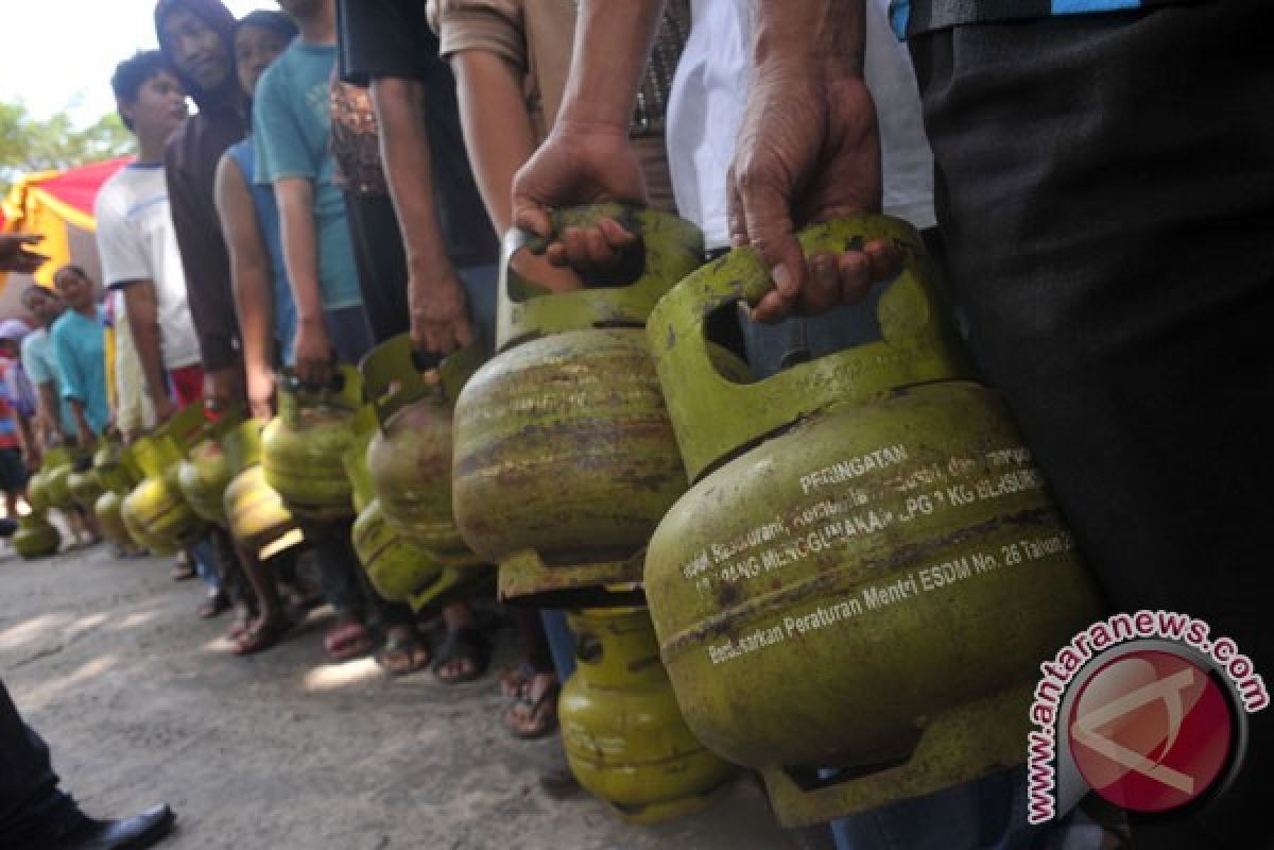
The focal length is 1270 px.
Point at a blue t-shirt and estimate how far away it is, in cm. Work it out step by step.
Pixel: (306, 157)
Endpoints: (282, 52), (342, 307)
Size in pixels = √((342 − 282)² + (307 − 52)²) = 262 px
Real size ≈ 48.7 cm
Depth = focal length × real size ÷ size in pixels = 1270 × 48.7 ÷ 262 = 236.1 cm
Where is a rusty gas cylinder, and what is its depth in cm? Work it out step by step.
Pixel: (854, 554)
Endpoints: (803, 232), (905, 798)
Size in pixels = √((905 − 803)² + (798 − 232)²) = 575 px
Real size ≈ 41.1 cm
Depth = focal length × real size ÷ size in pixels = 1270 × 41.1 ÷ 575 = 90.8 cm
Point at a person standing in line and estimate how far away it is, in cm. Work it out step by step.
Pixel: (256, 291)
Endpoints: (251, 15), (267, 647)
Size in pixels = √((267 − 251)² + (647 − 15)²) = 632 px
Real size ≈ 135.6 cm
Depth = focal length × real size ÷ size in pixels = 1270 × 135.6 ÷ 632 = 272.5 cm
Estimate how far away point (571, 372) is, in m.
1.176
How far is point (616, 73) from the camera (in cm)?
127.8
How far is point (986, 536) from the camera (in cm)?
88.1
